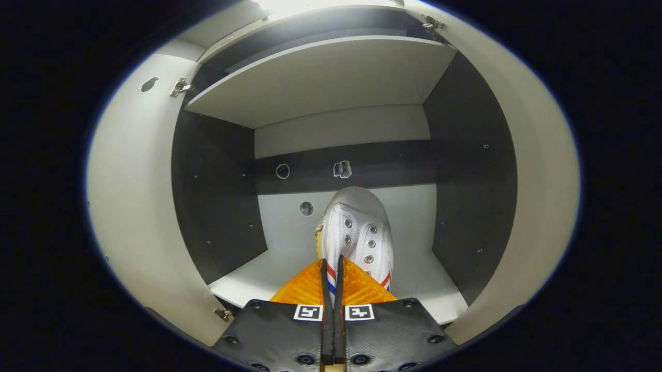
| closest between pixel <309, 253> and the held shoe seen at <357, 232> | the held shoe seen at <357, 232> |
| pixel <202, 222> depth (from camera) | 27 cm |
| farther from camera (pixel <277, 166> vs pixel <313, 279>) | pixel <277, 166> |
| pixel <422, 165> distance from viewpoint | 35 cm |
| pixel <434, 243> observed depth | 35 cm |
